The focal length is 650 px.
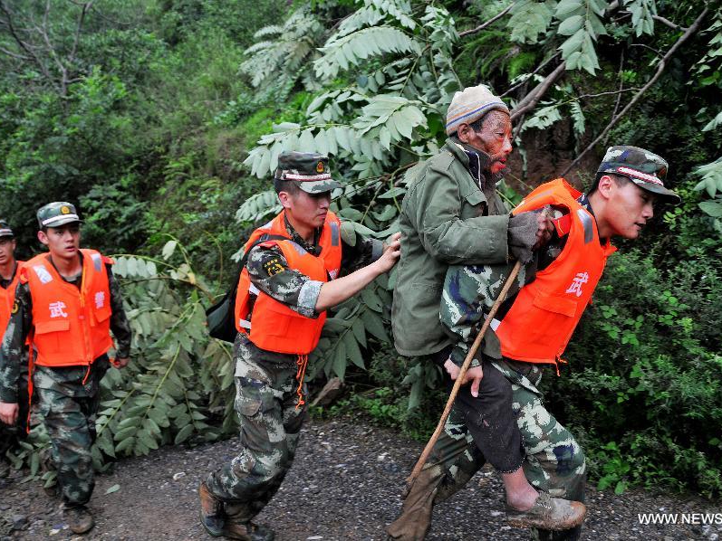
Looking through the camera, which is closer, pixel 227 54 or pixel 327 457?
pixel 327 457

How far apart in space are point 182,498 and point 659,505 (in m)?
3.67

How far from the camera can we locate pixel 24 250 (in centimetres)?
1243

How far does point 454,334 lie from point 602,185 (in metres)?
1.17

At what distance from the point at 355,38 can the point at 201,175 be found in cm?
718

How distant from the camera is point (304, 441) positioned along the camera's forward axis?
6113 millimetres

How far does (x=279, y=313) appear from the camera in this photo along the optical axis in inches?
162

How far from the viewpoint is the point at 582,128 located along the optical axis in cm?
585

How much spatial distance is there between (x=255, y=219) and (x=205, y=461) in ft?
7.60

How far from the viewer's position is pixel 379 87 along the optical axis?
5846 mm

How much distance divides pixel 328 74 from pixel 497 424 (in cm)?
292

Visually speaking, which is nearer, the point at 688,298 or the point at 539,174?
the point at 688,298

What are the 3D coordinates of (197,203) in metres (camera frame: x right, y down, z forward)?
(-2.76, -1.14, 11.08)

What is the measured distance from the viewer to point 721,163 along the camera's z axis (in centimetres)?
483

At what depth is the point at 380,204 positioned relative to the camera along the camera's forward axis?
551 centimetres

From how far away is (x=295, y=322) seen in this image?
415 centimetres

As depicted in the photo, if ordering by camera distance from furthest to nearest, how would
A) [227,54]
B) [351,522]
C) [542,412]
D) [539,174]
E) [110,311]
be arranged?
[227,54]
[539,174]
[110,311]
[351,522]
[542,412]

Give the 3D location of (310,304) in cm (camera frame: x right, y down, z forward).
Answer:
(-29, 20, 379)

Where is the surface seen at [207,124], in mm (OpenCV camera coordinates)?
(-2882, -2754, 12305)

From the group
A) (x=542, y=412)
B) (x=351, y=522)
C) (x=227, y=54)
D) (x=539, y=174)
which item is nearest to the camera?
(x=542, y=412)

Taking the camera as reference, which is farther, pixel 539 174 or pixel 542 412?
pixel 539 174

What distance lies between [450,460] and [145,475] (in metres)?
3.25

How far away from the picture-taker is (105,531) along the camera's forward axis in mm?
5070
